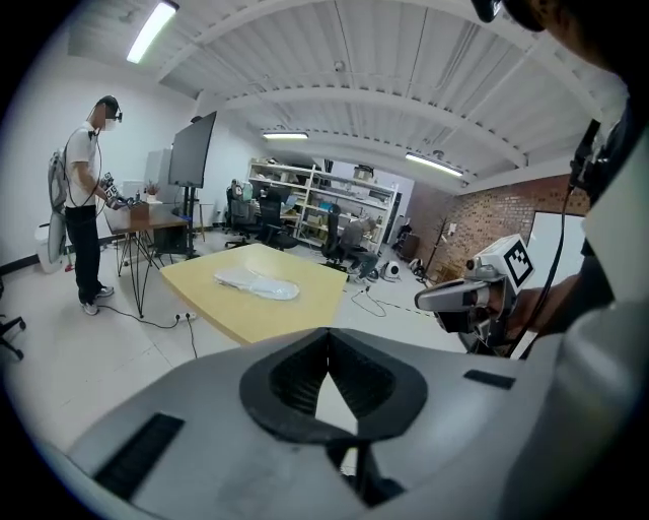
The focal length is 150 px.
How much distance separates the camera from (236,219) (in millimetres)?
2229

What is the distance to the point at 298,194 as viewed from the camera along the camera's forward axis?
142.52 inches

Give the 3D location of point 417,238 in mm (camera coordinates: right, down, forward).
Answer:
(3503, -651, 5389)

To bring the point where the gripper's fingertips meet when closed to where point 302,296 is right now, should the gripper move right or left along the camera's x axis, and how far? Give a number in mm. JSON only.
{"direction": "left", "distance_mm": 92}

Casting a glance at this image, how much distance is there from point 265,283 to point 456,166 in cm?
440.4

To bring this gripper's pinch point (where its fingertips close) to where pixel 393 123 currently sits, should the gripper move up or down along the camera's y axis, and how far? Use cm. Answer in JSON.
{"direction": "up", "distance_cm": 244.2}

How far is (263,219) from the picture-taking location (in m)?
2.124

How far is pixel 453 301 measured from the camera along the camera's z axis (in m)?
0.161

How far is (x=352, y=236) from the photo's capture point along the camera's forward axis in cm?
234.7

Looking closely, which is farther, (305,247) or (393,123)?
(305,247)

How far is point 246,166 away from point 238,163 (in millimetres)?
336

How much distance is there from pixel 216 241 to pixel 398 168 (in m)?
4.442

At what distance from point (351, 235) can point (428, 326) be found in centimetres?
174.9

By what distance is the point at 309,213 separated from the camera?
3.647 meters

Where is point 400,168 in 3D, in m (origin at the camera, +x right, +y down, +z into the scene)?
(1.823, -2.155, 3.286)

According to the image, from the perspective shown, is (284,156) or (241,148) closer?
(241,148)

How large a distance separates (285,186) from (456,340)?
15.465 ft

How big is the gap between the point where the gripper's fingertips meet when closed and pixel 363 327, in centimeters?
166.8

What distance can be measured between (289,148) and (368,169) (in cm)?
239.1

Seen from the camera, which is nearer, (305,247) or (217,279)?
(217,279)

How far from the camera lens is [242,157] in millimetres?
3321

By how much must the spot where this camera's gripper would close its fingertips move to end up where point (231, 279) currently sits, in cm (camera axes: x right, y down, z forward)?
(-31.5, 2.7, 33.8)

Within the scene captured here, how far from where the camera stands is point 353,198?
129.17 inches

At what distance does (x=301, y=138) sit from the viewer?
3.643 meters

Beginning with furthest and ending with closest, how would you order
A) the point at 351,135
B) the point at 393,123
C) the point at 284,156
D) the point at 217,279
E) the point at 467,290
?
the point at 284,156 > the point at 351,135 > the point at 393,123 > the point at 217,279 > the point at 467,290

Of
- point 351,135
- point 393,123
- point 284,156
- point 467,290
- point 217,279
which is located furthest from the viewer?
point 284,156

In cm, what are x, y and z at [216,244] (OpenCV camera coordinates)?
(-208.5, -20.5, 254.5)
